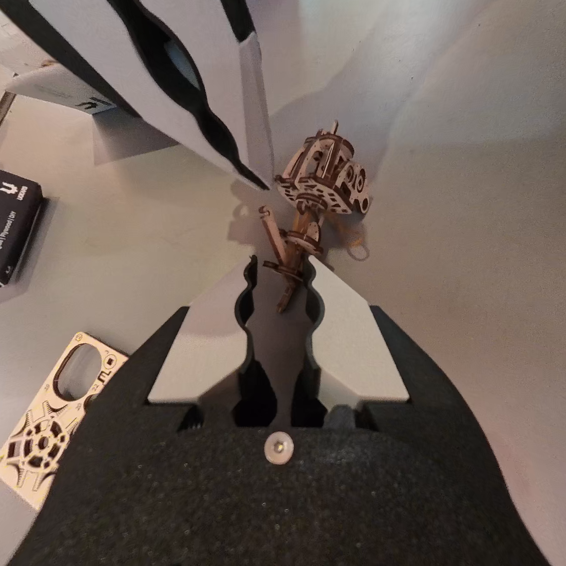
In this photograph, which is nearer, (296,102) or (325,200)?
(325,200)

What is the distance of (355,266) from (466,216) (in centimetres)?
7.9

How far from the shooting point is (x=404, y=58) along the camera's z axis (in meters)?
0.207

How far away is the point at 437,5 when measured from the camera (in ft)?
0.721

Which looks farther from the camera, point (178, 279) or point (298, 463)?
point (178, 279)

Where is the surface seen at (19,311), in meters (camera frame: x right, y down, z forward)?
(-0.212, 0.023, 0.191)

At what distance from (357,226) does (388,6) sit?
0.245 metres

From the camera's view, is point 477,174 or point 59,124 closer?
point 477,174

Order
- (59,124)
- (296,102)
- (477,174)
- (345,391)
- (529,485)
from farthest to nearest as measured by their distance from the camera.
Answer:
(59,124)
(296,102)
(477,174)
(529,485)
(345,391)

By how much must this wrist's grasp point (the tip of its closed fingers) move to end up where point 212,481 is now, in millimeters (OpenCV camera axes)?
(-13, 52, -108)

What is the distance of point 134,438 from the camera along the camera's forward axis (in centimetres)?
5.5

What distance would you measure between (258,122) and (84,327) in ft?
0.613

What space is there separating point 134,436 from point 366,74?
288mm

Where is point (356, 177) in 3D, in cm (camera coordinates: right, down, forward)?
(4.6, -6.6, 14.7)

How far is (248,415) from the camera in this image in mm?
139

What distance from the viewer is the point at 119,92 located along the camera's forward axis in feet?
0.322

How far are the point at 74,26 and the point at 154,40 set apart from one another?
0.025 metres

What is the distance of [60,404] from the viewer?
0.156 metres

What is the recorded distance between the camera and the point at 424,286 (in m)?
0.146

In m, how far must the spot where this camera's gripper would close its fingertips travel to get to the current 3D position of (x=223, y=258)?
0.050

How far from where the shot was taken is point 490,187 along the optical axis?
158 millimetres

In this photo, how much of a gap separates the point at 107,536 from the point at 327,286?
0.093 metres

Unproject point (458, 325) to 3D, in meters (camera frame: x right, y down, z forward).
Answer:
(0.101, 0.024, 0.136)

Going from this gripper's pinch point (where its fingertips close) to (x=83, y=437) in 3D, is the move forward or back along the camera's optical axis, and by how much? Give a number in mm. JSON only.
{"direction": "back", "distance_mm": 98}

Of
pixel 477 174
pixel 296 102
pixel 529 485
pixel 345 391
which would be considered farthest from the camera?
pixel 296 102

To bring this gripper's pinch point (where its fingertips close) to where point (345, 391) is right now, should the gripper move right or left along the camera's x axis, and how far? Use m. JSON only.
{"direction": "right", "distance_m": 0.017}

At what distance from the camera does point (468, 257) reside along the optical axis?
0.147m
